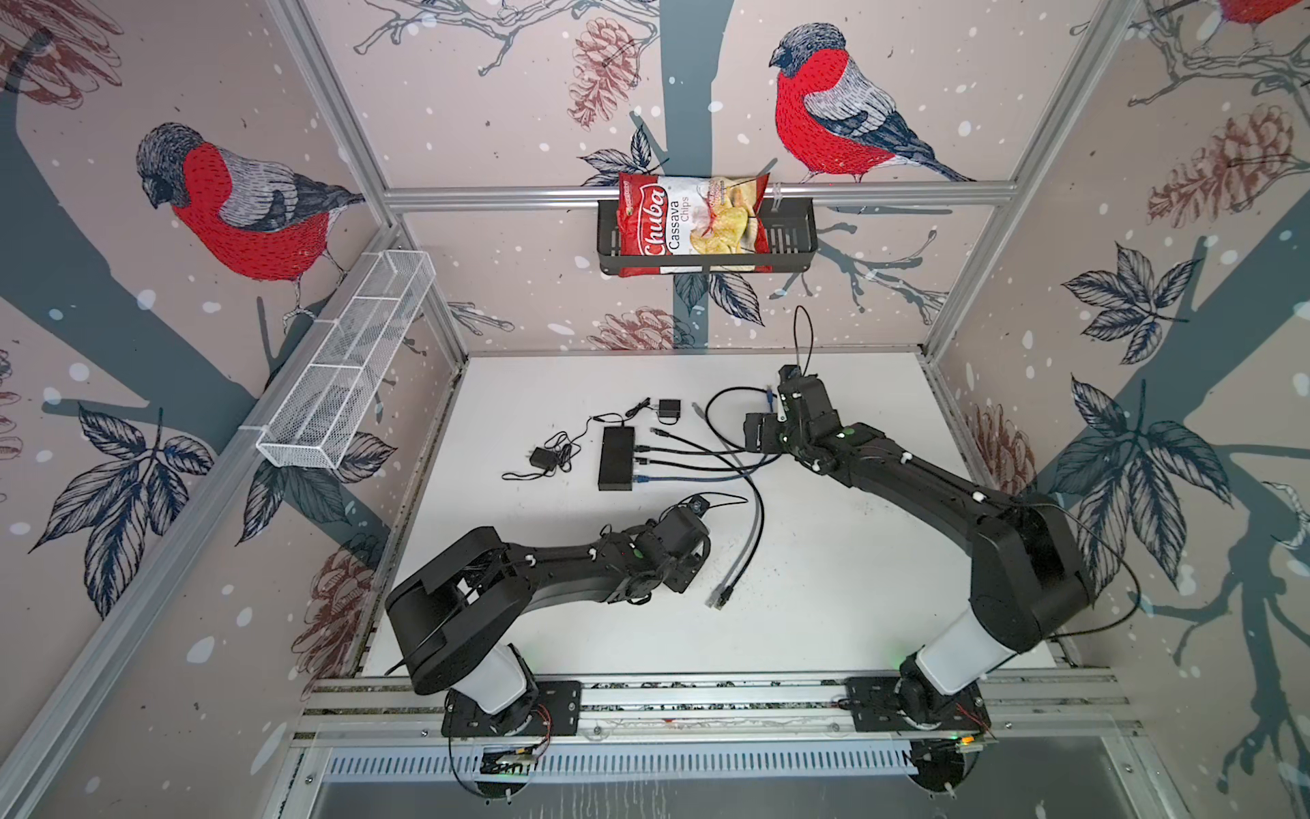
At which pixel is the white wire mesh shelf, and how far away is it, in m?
(348, 357), 0.808 m
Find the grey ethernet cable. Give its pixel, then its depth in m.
(711, 593), 0.857 m
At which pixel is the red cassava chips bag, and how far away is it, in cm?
(656, 214), 90.7 cm
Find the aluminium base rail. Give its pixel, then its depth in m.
(1034, 712), 0.743 m
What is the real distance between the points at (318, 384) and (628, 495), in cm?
55.5
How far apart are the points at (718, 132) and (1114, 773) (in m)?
1.168
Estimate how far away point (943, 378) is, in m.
1.252
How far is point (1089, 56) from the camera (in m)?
0.783
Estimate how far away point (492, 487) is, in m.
1.008
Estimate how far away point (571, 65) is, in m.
0.832
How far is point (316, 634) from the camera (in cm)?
77.8
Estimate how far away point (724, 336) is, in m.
1.272
